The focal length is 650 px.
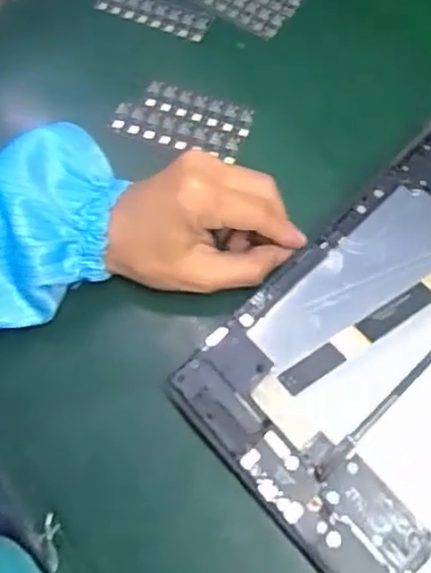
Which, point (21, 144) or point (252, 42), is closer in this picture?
point (21, 144)

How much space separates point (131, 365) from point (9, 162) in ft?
0.442

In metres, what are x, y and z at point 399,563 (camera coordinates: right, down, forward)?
(0.085, 0.121, 0.323)

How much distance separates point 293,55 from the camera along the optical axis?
1.537 feet

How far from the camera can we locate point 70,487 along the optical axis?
38.1 centimetres

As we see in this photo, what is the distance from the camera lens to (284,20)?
0.471m

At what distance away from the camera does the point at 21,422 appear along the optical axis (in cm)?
39.7

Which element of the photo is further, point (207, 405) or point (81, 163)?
point (81, 163)

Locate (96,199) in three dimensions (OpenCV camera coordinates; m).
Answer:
(-0.066, -0.052, 0.380)

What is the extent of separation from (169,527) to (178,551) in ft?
0.038

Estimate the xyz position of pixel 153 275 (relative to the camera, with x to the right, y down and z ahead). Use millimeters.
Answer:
(-33, -9, 376)

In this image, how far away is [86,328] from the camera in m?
0.414

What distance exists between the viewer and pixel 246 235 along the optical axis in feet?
1.284

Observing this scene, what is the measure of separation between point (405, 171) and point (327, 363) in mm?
124

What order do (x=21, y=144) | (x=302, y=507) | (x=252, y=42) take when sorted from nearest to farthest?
(x=302, y=507) < (x=21, y=144) < (x=252, y=42)

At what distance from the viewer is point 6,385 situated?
1.329 feet

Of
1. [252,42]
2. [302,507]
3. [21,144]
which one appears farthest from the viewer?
[252,42]

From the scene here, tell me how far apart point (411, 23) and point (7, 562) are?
47.8 cm

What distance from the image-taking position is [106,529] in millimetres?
372

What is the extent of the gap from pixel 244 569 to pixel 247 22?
1.160 feet

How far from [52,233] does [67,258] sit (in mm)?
16

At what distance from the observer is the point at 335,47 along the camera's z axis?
1.545ft
